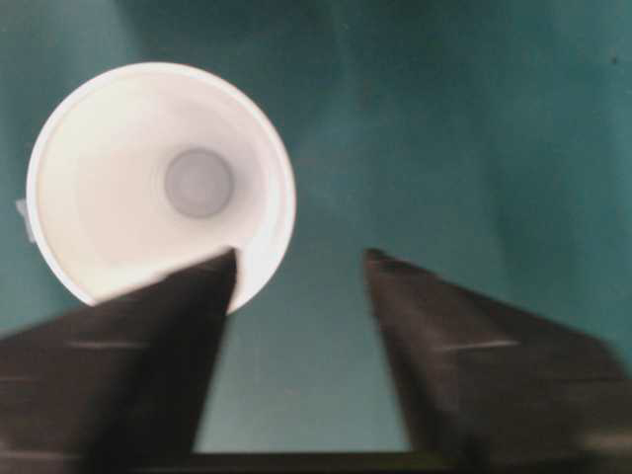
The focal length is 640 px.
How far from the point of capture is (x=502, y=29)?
260 mm

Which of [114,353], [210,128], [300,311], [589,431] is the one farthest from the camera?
[300,311]

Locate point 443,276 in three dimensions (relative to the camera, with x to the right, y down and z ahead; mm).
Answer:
(26, 6, 127)

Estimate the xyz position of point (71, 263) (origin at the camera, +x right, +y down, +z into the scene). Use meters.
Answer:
(-0.073, 0.005, 0.194)

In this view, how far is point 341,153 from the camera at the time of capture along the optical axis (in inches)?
10.46

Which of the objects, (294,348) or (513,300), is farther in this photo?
(294,348)

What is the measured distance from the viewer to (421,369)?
0.114 metres

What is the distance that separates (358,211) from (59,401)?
0.198 metres

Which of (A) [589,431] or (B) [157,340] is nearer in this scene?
(A) [589,431]

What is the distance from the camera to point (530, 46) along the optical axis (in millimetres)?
262

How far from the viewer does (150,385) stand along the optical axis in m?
0.111

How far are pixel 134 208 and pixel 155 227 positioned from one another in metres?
0.012

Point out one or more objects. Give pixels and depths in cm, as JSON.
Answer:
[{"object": "cup", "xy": [163, 182], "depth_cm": 26.3}]

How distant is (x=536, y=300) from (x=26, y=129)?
0.226 m

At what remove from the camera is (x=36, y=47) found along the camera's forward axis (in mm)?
251

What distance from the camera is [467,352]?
10.5 cm

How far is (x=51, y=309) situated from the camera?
10.5cm

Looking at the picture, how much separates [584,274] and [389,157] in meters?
0.101
